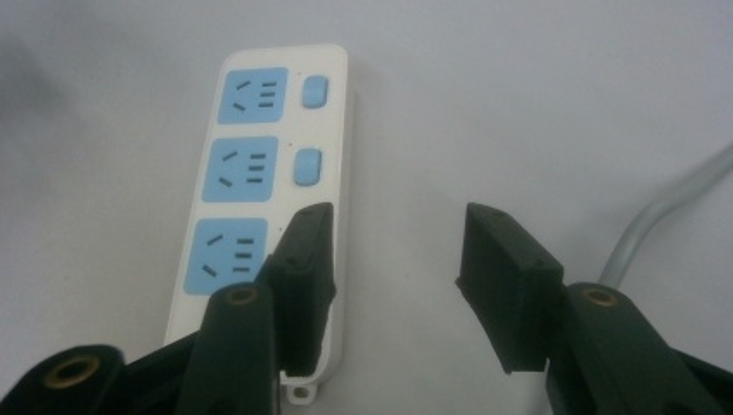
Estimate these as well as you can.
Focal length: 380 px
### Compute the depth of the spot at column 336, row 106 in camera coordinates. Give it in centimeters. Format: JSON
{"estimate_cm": 18.3}

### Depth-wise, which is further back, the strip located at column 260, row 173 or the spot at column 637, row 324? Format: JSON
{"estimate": "strip located at column 260, row 173"}

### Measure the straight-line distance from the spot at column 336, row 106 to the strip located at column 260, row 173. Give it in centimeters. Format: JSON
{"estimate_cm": 4.9}

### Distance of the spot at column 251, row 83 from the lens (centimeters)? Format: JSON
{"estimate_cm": 19.4}

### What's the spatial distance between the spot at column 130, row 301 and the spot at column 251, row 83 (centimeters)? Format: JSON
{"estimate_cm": 12.8}

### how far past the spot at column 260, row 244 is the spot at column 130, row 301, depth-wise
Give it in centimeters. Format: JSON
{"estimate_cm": 2.9}

